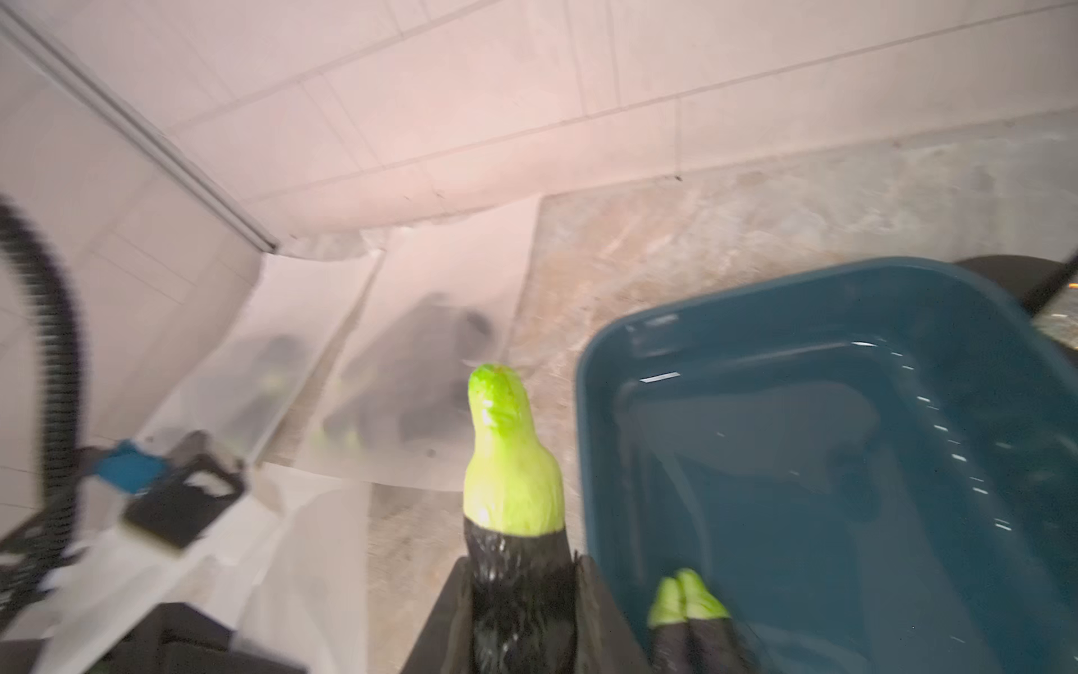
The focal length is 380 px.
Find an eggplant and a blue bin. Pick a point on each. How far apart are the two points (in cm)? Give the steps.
Eggplant: at (514, 499), depth ≈ 7.8 cm
Blue bin: at (828, 427), depth ≈ 27.1 cm
Offset across the image ≈ 22.3 cm
Depth offset = 27.1 − 7.8 = 19.3 cm
Distance = √(offset across the image² + depth offset²) = √(22.3² + 19.3²) = 29.5 cm
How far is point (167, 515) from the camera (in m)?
0.152
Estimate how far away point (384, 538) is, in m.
0.356
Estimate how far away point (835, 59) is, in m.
0.335
